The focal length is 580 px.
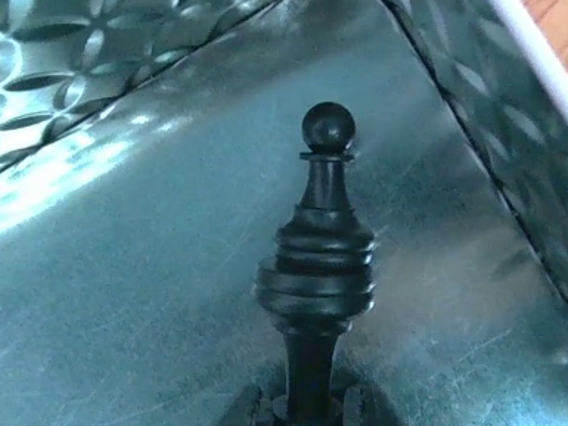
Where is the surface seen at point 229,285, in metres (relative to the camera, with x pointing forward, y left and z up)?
(0.103, 0.010, -0.013)

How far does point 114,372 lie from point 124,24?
0.201 feet

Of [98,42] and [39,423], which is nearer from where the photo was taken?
[98,42]

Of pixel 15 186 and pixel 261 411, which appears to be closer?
pixel 261 411

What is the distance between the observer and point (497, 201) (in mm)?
94

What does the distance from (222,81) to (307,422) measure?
0.195 feet

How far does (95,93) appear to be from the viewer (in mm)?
99

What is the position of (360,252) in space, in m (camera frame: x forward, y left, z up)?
(0.087, -0.012, -0.006)

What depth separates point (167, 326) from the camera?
0.344 feet

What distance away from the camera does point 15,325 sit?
0.11 meters

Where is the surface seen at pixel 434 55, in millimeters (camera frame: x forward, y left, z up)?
(88, -23, 24)

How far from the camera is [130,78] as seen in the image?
3.93 inches

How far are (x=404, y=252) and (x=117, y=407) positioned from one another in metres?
0.06

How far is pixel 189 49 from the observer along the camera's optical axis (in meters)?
0.10

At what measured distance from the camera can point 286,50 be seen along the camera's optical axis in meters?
0.10

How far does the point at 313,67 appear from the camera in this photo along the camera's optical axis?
100 mm

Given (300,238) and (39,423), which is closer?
(300,238)

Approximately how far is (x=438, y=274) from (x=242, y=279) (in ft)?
0.11

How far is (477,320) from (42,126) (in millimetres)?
81

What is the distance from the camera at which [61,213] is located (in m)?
0.11
